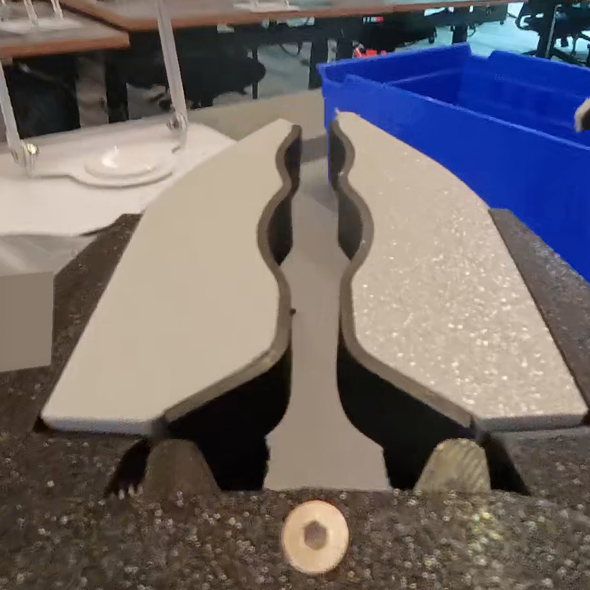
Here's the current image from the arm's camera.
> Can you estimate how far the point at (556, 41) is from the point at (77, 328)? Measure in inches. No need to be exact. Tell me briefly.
Going straight from the point at (77, 328) to the point at (556, 41) covers 208 inches.
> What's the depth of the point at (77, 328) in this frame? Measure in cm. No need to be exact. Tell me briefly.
In this image, the depth of the point at (77, 328) is roughly 8 centimetres.
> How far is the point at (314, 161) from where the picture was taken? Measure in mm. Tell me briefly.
From the lens, the point at (314, 161) is about 499 millimetres away.
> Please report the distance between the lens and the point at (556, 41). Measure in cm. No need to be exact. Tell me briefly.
The depth of the point at (556, 41) is 428 centimetres.
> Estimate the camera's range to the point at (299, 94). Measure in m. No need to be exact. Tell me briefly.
The range from the camera to the point at (299, 94) is 0.67 metres.
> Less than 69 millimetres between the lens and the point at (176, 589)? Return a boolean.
true
